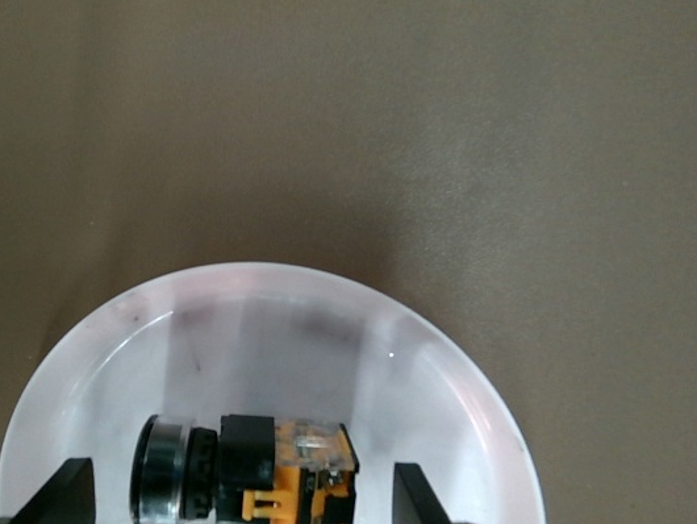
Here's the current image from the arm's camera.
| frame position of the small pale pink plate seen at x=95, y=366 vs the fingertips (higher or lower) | higher |
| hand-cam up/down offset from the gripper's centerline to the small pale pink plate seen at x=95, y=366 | 3.0 centimetres up |
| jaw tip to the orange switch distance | 1.7 centimetres |
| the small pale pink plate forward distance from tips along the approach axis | 2.1 centimetres |
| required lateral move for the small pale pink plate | left |
